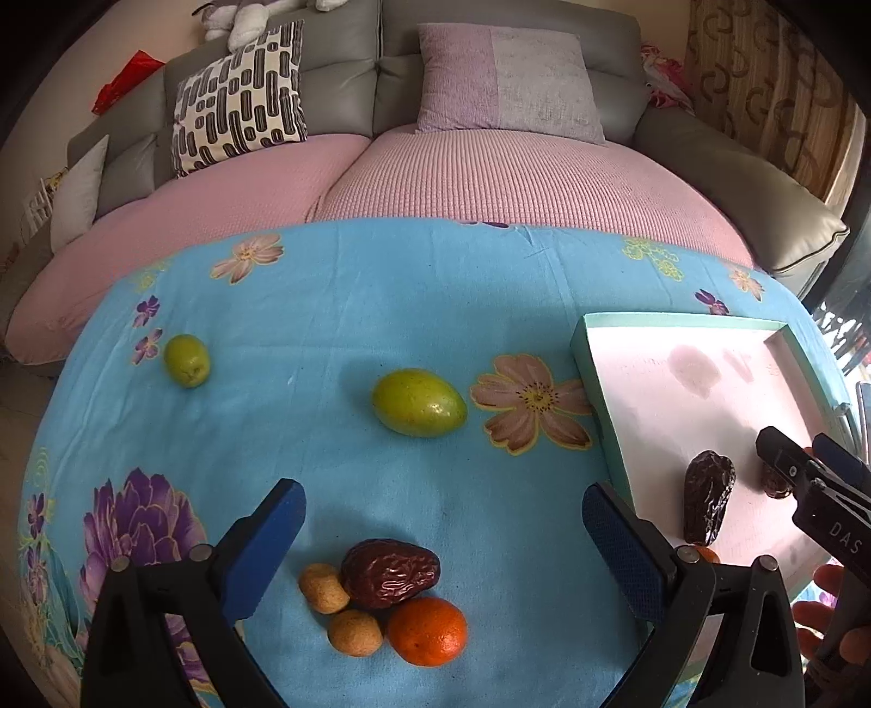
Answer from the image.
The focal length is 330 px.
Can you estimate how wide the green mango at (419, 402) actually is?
1.5 inches.
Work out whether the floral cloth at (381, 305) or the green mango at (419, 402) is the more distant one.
The floral cloth.
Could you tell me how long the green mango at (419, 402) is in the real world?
2.1 inches.
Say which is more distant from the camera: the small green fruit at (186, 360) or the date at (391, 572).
The small green fruit.
